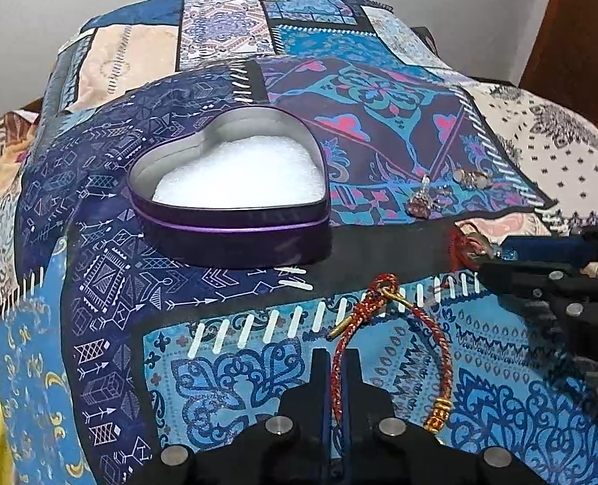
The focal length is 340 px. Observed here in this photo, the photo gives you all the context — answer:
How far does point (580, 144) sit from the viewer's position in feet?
0.718

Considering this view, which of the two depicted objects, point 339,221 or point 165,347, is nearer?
point 165,347

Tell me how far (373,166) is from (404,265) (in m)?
0.083

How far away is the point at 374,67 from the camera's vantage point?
31.0cm

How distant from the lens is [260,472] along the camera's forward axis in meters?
0.060

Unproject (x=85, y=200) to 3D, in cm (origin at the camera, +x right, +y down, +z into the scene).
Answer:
(-13.2, -2.8, 17.7)

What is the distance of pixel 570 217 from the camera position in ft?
0.627

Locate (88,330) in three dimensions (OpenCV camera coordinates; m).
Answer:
(-0.100, 0.038, 0.132)

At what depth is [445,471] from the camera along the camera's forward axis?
54 millimetres

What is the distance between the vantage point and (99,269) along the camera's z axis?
5.91 inches

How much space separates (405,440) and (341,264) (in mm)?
98

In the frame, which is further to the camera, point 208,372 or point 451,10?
point 451,10

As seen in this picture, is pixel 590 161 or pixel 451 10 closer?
pixel 590 161

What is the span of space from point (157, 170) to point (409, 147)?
17.1 cm

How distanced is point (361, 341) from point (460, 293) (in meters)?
0.060

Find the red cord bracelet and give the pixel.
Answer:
(386, 355)

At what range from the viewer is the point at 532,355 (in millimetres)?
119

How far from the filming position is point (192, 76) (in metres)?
0.255

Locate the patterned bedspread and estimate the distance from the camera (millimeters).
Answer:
(79, 306), 139 millimeters
